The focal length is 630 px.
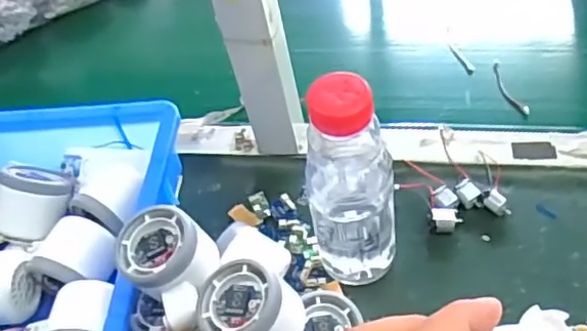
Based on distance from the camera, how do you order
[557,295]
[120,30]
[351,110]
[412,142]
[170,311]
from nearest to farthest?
[351,110]
[170,311]
[557,295]
[412,142]
[120,30]

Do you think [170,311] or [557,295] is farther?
[557,295]

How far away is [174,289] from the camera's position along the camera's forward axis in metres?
0.44

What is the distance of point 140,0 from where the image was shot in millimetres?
905

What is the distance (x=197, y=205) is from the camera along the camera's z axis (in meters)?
0.60

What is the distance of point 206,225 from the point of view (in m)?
0.59

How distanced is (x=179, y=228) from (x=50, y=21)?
1.656ft

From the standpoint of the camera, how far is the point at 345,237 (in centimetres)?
47.1

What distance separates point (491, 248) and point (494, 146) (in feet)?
0.36

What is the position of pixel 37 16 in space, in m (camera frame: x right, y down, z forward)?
(-0.316, -0.184, 0.826)

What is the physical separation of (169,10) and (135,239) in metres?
0.56

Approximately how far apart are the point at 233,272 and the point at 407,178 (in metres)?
0.23

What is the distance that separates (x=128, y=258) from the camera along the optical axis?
1.466 ft

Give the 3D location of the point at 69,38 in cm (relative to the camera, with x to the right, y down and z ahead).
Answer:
(-30.2, -17.1, 89.4)

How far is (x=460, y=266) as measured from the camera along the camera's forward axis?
1.740 feet

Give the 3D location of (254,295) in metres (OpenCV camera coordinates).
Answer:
(-0.025, 0.084, 0.413)

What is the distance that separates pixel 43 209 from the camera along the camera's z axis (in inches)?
22.64

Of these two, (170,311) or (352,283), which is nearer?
(170,311)

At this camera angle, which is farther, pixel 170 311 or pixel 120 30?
pixel 120 30

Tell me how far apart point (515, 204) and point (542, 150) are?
6.9 centimetres

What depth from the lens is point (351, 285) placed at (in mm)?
526

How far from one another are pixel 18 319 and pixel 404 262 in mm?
318

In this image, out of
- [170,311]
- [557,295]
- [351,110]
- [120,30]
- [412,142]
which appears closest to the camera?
[351,110]
